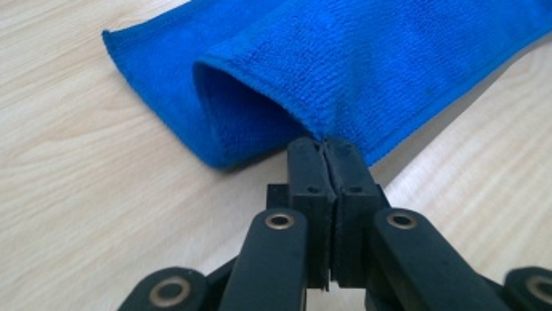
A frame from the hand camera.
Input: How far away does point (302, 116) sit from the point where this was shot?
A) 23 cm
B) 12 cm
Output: B
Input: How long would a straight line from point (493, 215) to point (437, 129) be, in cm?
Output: 5 cm
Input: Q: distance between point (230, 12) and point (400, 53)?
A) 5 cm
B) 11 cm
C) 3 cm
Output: B
